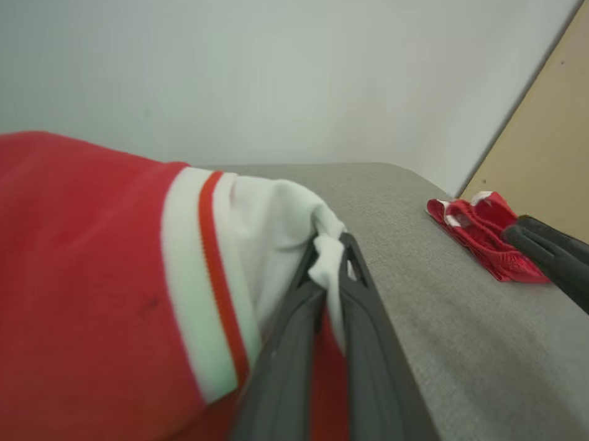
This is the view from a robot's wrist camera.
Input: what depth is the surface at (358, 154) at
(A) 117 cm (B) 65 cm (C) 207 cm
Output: (B)
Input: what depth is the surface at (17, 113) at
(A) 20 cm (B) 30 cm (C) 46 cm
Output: (B)
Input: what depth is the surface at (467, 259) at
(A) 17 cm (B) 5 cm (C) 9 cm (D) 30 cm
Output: (D)
